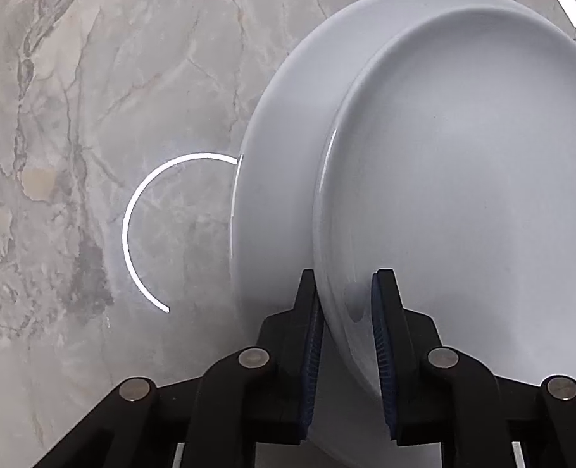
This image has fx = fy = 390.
Depth to the marble table near [41, 94], please.

Around 13.8 cm

which is deeper the spot at [271, 213] or the spot at [179, 188]

The spot at [179, 188]

What is the Euclidean distance between the larger white plate near [282, 132] and the marble table near [41, 94]?

Around 11.1 cm

How far away from the viewer does the larger white plate near [282, 132] sit?

Around 12.1 cm

